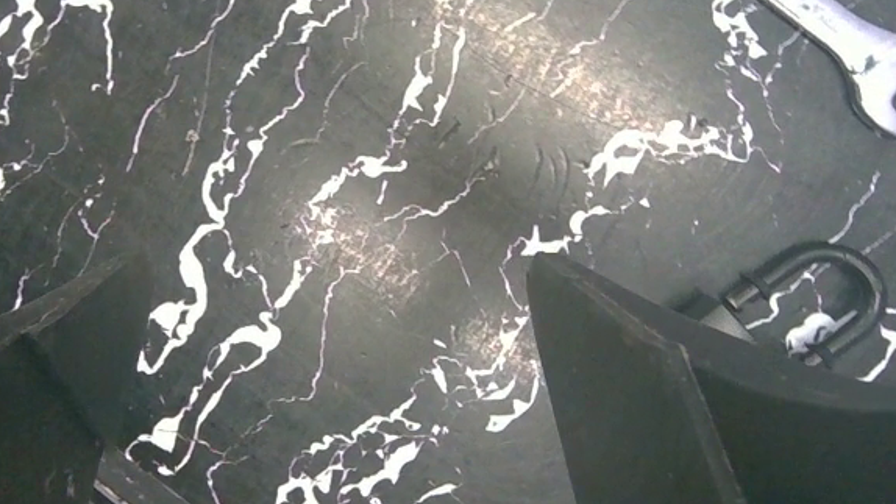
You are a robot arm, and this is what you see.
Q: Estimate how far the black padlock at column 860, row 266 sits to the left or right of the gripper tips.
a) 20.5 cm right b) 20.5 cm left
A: a) 20.5 cm right
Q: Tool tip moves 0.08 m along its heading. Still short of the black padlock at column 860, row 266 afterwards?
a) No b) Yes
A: a) No
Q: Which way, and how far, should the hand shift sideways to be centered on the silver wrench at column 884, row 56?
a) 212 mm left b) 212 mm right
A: b) 212 mm right
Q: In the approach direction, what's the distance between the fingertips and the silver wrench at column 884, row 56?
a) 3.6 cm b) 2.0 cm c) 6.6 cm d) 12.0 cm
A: d) 12.0 cm
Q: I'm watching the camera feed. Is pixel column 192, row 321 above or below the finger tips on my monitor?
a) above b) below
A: b) below
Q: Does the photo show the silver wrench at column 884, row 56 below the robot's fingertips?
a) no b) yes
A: a) no
